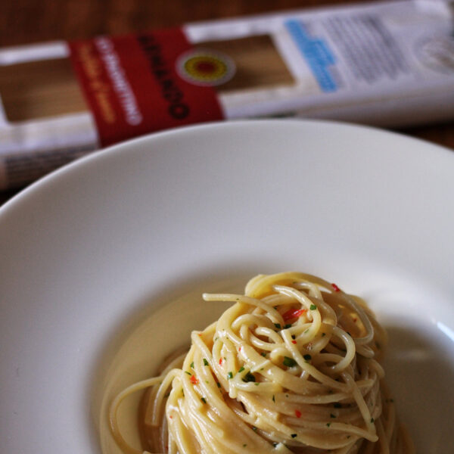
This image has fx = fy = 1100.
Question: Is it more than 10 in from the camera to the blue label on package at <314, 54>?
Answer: yes

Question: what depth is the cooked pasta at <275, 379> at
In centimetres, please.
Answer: The depth is 39.9 cm.

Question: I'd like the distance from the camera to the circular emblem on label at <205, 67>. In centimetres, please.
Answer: 57.3 cm, roughly.

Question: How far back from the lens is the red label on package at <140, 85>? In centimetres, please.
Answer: Depth: 55.6 cm.

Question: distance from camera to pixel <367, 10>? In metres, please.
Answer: That's 0.618 m.

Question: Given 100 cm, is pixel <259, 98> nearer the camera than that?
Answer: yes

